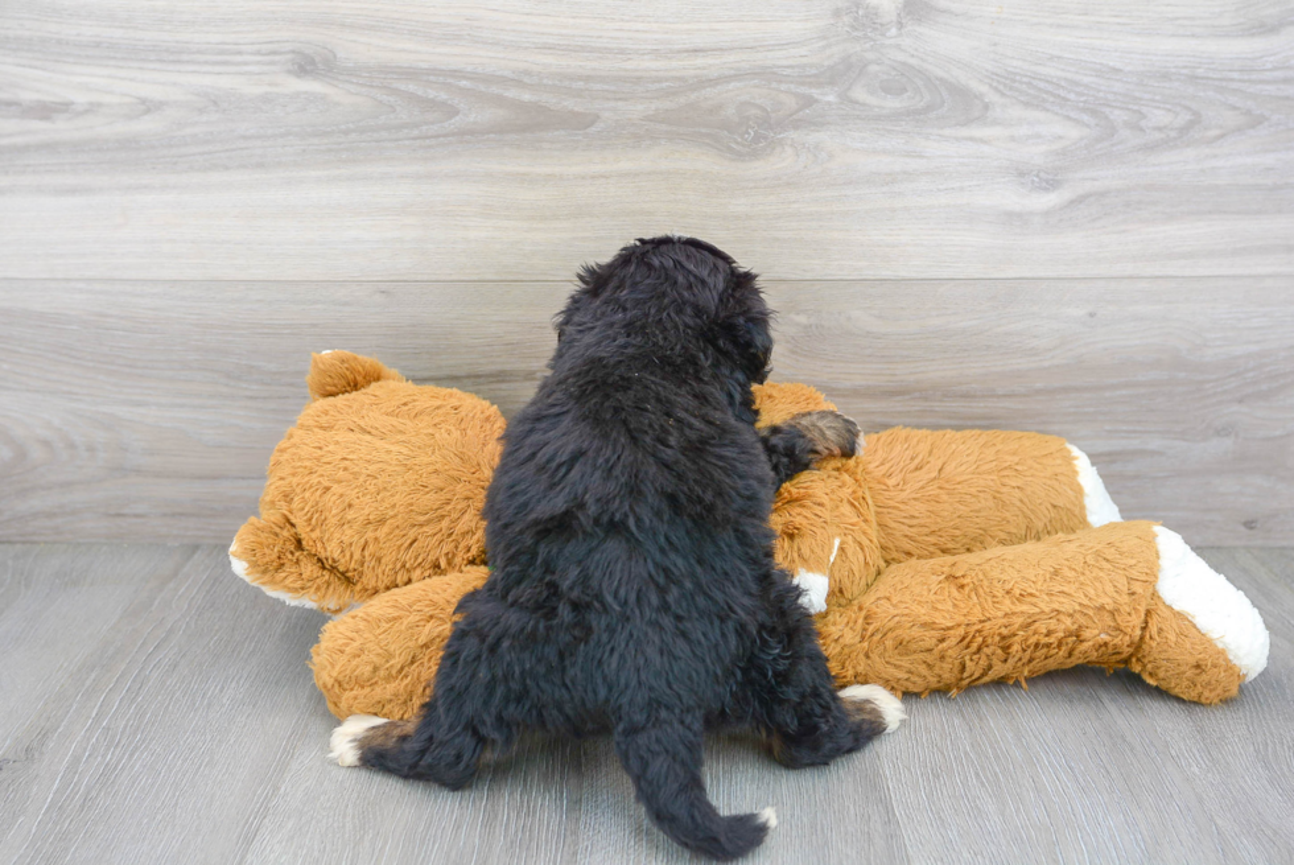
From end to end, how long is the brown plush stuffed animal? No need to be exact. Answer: Approximately 60 cm
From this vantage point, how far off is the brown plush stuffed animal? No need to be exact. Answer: Approximately 77 cm
